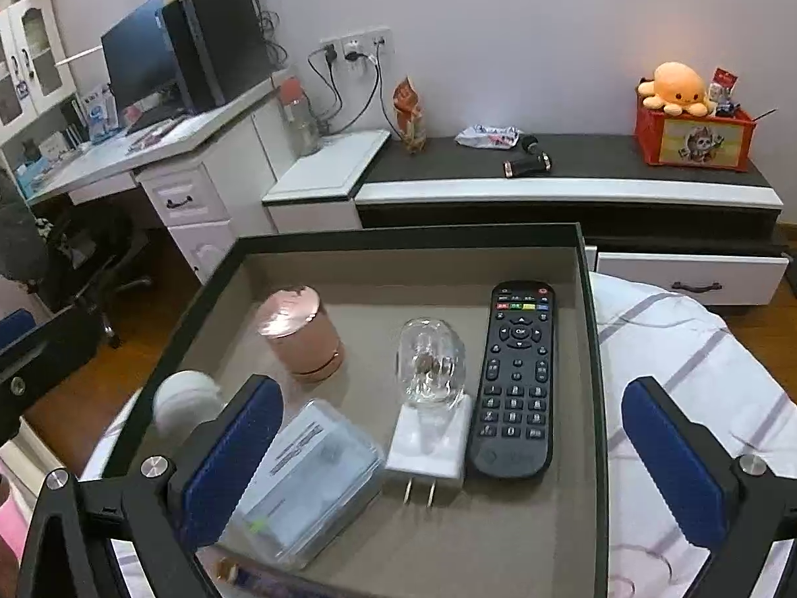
hey which is further back, the remote or the box @ (685, 142) -> The box lies farther out.
What does the remote measure across? I need it in m. No need to be exact. -> Something like 0.04 metres.
How far are the box @ (685, 142) and the remote @ (509, 442) from each other? I need it in m. No need to be exact. -> The distance is about 1.04 metres.
